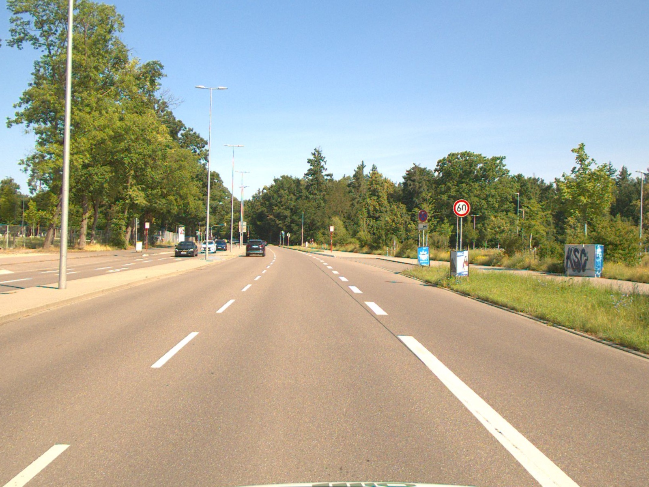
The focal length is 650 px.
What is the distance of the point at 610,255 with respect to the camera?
3176 cm

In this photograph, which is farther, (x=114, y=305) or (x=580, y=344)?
(x=114, y=305)

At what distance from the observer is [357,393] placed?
270 inches

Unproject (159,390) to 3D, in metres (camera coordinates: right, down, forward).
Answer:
(-1.69, 1.43, 6.72)

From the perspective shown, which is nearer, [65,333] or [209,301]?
[65,333]

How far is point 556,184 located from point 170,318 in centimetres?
2728

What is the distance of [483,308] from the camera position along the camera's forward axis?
52.7 feet

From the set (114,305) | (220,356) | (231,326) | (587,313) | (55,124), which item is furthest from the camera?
(55,124)

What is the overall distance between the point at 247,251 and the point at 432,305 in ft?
151

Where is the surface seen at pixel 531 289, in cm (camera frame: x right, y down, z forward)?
(617, 131, 1950)

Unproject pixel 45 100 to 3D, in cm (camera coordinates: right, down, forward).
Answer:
(-2239, -1094, 5271)

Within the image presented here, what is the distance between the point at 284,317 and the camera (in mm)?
13213

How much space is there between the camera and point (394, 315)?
13.7m

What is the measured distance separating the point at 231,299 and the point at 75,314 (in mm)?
4598

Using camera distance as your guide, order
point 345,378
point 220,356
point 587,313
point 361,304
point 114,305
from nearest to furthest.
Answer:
point 345,378
point 220,356
point 587,313
point 114,305
point 361,304

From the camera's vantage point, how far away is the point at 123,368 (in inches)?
308

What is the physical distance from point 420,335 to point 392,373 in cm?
317

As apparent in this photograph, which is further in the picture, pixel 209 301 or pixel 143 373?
pixel 209 301

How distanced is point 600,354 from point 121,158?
5983 cm

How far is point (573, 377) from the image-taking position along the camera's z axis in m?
7.82

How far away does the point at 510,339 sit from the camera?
10.9m

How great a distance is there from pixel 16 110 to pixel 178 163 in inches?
995

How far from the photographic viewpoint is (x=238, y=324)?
1200 centimetres
